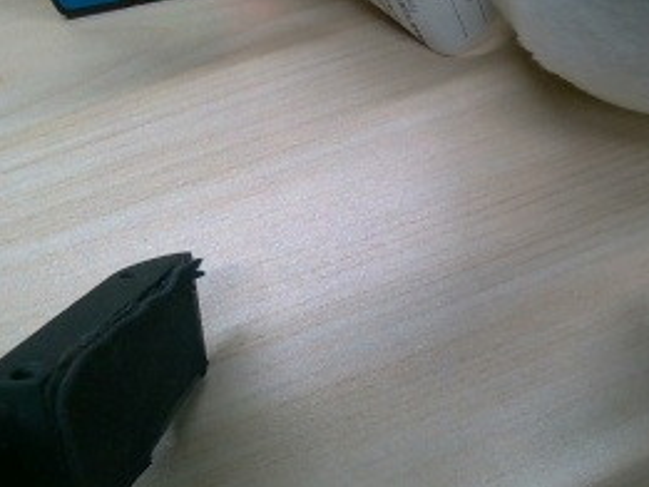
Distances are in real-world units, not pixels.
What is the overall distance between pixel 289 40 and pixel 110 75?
1.75 inches

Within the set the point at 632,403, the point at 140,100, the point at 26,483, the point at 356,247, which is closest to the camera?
the point at 26,483

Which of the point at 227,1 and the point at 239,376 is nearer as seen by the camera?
the point at 239,376

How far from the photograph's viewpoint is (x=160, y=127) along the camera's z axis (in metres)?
0.132

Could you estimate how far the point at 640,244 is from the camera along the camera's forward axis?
102mm

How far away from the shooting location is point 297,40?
139 mm

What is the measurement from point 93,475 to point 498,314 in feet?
0.230

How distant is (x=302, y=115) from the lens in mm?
128

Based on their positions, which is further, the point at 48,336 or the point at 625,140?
the point at 625,140

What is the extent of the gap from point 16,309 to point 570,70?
0.114m

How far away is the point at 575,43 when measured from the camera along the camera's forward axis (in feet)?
0.267

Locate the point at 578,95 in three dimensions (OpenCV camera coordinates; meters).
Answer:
(0.060, -0.035, 0.120)

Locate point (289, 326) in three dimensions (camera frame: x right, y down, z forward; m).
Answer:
(-0.006, 0.016, 0.105)

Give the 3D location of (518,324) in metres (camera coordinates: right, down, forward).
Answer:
(0.037, 0.015, 0.099)

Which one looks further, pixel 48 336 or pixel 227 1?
pixel 227 1

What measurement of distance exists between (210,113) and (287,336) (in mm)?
59

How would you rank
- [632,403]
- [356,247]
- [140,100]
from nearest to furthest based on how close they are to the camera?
[632,403]
[356,247]
[140,100]

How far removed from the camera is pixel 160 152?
128 millimetres

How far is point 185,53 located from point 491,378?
0.108 meters

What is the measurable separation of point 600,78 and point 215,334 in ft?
0.273

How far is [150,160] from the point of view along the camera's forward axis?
0.419 ft

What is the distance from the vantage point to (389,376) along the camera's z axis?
9.8 centimetres

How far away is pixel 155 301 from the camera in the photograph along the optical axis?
0.255 ft
